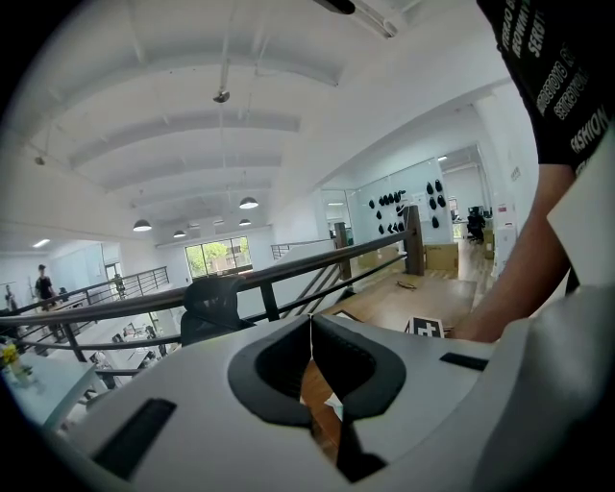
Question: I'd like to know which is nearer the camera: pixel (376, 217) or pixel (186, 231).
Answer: Pixel (376, 217)

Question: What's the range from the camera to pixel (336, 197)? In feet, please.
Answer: Roughly 13.7 feet

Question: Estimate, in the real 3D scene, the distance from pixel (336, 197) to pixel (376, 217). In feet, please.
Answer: Roughly 4.2 feet

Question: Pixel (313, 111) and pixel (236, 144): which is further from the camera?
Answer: Pixel (236, 144)

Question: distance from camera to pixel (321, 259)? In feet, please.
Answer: Roughly 2.7 feet

